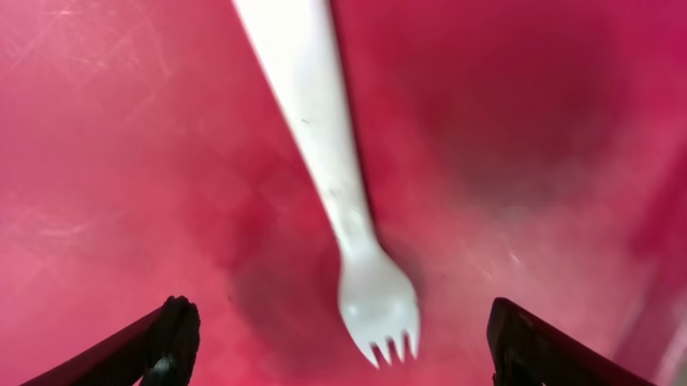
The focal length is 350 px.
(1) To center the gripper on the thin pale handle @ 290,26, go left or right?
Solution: left
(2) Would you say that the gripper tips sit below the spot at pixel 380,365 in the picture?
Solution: no
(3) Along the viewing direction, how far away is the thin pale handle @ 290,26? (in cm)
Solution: roughly 8.7 centimetres
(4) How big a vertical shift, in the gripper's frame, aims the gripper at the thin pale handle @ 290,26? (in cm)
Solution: 7.2 centimetres up
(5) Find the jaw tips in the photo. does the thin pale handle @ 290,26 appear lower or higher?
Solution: higher
